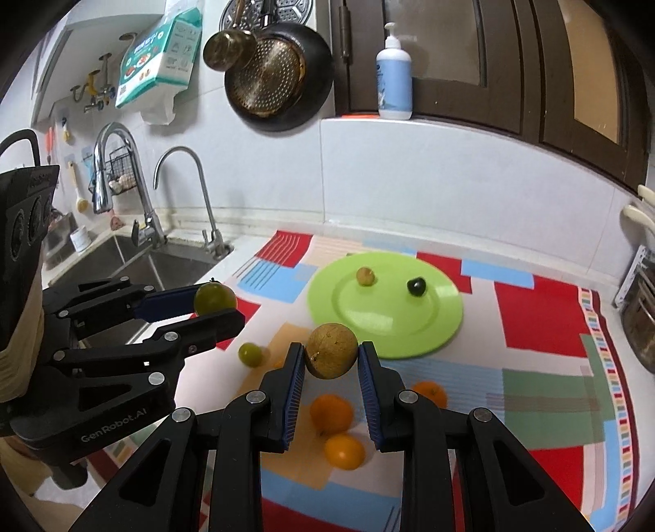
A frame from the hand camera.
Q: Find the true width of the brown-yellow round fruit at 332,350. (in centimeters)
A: I'd put it at 2.4 cm.
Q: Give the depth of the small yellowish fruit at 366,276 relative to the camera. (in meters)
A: 0.379 m.
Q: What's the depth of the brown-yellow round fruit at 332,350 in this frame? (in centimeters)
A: About 10.9 cm.
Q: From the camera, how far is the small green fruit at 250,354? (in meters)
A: Roughly 0.272 m.
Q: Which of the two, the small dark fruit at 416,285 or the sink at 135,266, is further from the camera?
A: The sink is the farther one.
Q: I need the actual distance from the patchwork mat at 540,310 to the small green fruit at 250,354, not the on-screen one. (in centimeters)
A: Around 45.3 cm, point to point.
